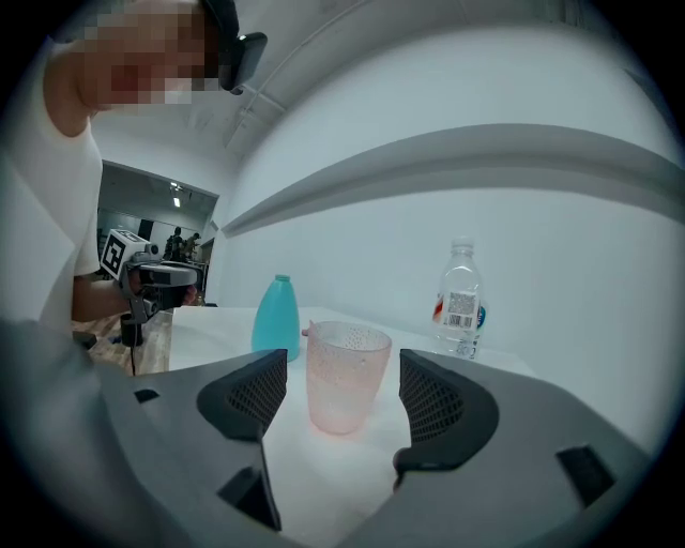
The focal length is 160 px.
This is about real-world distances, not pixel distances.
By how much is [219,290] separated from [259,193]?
2.113 m

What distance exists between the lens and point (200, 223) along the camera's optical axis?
400.7 cm

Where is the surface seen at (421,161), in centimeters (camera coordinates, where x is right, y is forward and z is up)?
(36.5, 60.0, 50.3)

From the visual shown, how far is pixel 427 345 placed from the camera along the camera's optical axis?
0.396 meters

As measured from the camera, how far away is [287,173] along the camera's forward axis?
3.538 ft

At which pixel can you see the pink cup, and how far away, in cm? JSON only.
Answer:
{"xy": [345, 375], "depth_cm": 11.1}

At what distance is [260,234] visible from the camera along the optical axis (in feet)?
5.166

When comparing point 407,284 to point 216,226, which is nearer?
point 407,284

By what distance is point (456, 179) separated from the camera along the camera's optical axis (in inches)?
20.37

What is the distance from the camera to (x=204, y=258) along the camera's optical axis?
4002 mm

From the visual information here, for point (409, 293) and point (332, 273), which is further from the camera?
point (332, 273)

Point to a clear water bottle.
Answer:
(460, 300)

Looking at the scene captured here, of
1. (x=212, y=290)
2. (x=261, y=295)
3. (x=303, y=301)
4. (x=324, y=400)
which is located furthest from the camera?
(x=212, y=290)

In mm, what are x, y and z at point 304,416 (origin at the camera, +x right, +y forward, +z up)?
(-37, 136, -152)

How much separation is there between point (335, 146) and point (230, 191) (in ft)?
10.000

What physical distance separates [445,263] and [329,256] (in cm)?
58.0

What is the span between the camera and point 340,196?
0.907 metres

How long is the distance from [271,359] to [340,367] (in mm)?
56

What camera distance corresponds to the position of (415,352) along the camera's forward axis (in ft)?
0.267
